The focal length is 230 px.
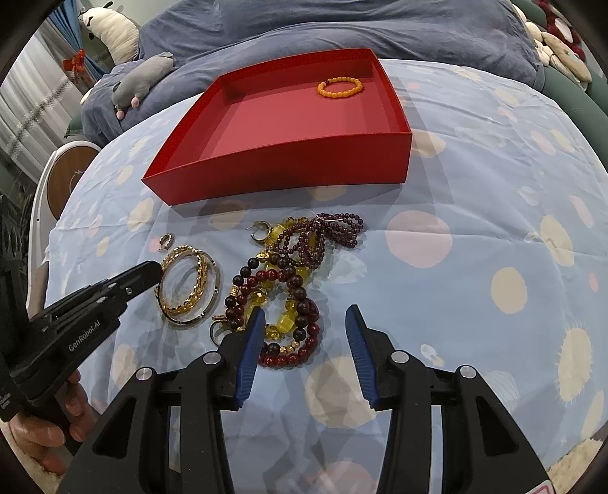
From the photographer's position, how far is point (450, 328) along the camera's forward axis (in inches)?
4.76

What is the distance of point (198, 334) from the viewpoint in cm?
15.8

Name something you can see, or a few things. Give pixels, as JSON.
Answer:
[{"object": "bangles", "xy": [190, 285]}]

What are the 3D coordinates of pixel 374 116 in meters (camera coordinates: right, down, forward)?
(0.075, -0.152, 0.217)

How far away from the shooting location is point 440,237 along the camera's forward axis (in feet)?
0.482

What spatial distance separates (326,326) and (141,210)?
0.265 m

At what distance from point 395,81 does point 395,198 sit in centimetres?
22.9

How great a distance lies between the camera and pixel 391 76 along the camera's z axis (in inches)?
10.19

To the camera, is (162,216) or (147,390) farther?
(162,216)

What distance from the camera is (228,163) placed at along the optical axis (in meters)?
0.168

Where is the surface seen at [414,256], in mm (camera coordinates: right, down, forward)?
(73, 1, 146)

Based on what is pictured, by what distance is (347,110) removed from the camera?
0.232 m

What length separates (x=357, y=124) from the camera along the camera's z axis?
0.708 feet

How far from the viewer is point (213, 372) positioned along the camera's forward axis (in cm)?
7.0

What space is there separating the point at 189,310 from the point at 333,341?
115mm

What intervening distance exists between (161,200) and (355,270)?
235mm

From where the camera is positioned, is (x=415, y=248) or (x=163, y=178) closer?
(x=415, y=248)

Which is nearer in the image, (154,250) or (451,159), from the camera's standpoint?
(451,159)
